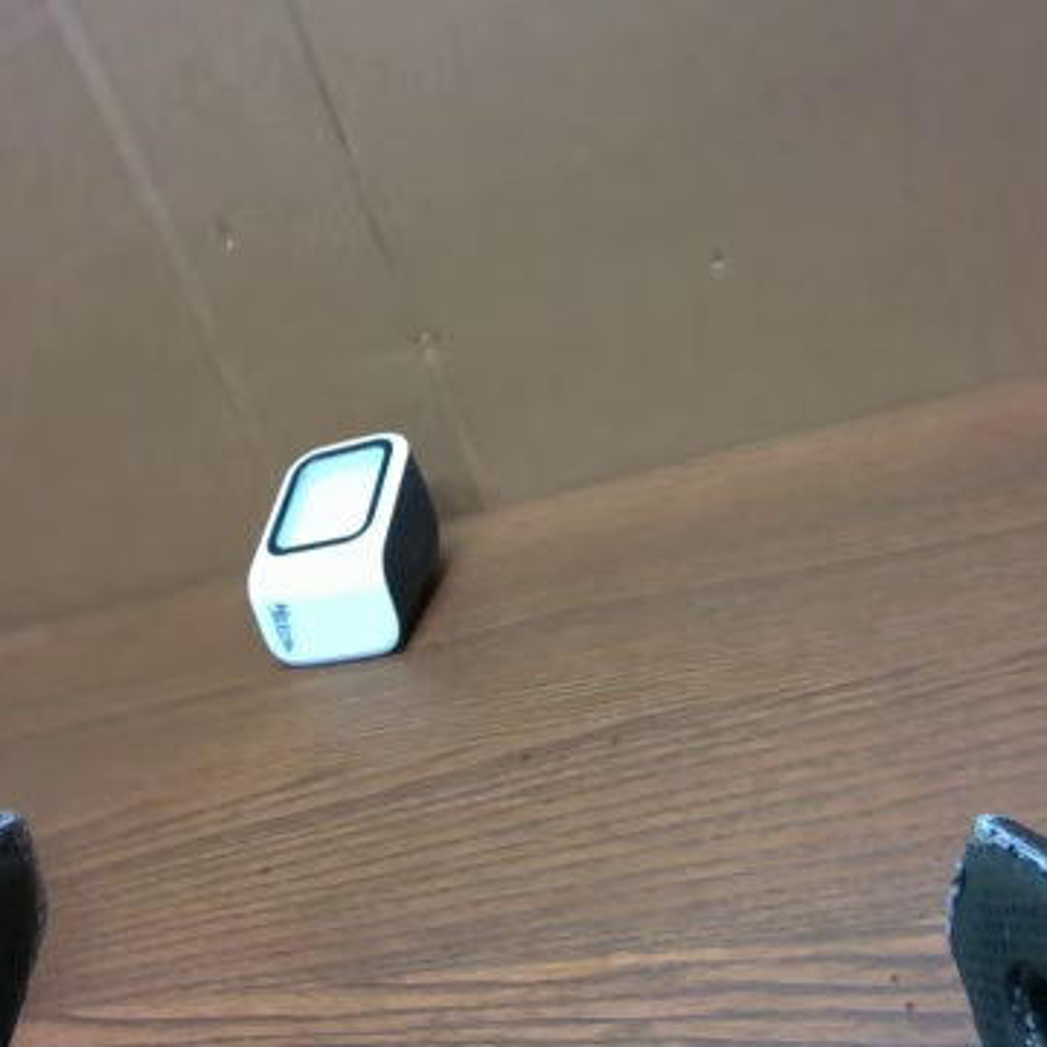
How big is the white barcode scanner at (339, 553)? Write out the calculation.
True span ≈ 11.6 cm
Opposite edges: (250, 574), (437, 531)
Apparent span = √((437 − 250)² + (574 − 531)²) = 192 px
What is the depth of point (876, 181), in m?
0.532
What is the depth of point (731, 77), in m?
0.521
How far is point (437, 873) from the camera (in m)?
0.365
